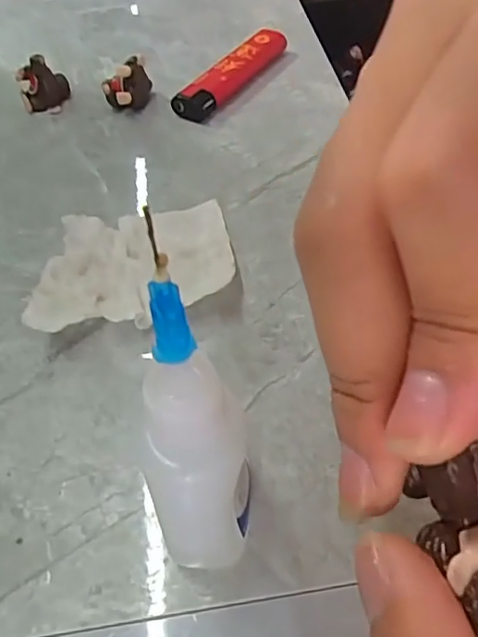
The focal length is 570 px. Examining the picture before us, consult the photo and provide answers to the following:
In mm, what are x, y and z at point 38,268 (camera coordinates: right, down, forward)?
(-77, -19, 218)

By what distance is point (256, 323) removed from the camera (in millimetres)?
194

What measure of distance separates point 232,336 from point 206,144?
11.4cm

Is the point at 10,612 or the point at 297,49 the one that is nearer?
the point at 10,612

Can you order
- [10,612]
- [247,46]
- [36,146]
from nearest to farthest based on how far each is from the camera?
[10,612]
[36,146]
[247,46]

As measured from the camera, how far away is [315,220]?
86 mm

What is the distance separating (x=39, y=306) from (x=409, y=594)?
5.72 inches

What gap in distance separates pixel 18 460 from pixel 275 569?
0.266 feet

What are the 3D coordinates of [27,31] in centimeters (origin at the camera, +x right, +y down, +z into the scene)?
(-13.0, -17.6, 35.6)

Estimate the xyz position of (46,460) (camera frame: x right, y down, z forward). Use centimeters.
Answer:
(-5.6, 4.2, 16.6)

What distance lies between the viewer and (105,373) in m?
0.186

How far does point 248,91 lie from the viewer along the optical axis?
0.287 meters

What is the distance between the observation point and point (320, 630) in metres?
0.134

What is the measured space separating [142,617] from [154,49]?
298mm

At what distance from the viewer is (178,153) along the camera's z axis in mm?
261

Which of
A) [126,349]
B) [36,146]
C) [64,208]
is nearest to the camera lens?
[126,349]

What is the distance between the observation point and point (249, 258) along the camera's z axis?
214 mm

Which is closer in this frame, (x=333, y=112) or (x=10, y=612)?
(x=10, y=612)

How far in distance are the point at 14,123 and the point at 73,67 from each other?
54 millimetres

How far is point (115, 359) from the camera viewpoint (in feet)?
0.620

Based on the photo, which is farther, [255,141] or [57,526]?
[255,141]

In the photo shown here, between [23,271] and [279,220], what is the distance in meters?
0.101

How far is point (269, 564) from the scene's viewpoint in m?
0.143
